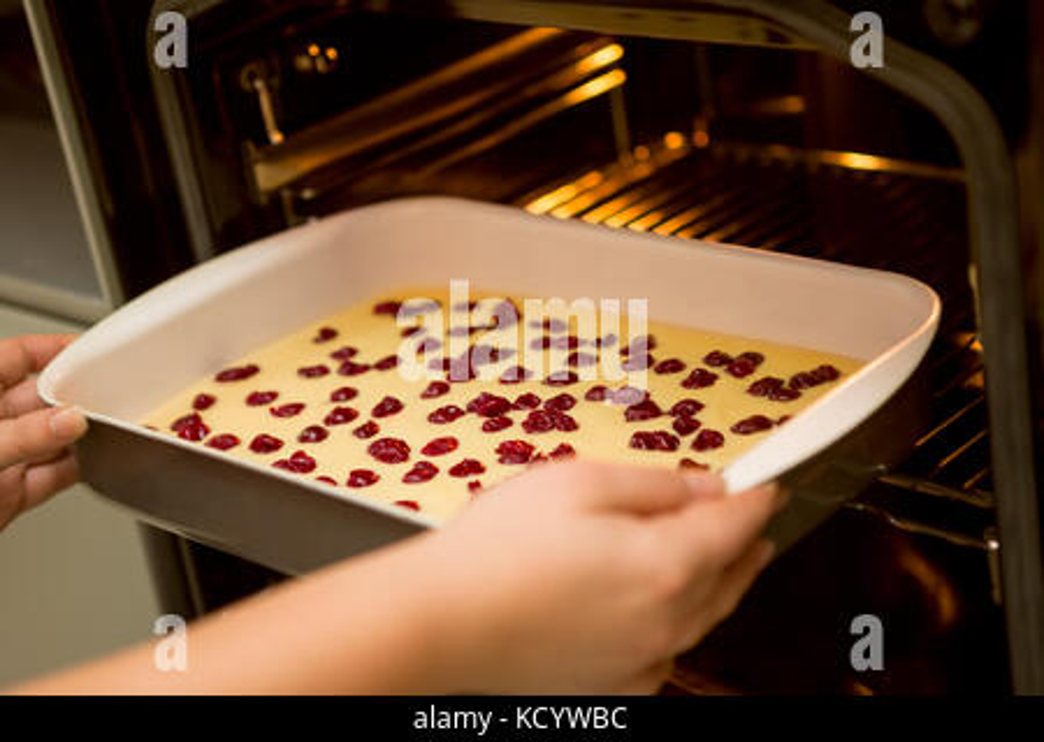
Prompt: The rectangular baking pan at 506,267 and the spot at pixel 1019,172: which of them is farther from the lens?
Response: the rectangular baking pan at 506,267

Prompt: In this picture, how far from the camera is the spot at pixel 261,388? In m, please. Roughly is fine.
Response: ~1.03 m

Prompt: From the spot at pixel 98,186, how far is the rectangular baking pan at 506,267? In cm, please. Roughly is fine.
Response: ~19 cm

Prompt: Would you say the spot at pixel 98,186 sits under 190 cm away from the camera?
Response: yes

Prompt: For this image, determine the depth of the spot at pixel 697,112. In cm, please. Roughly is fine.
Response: ~123 cm

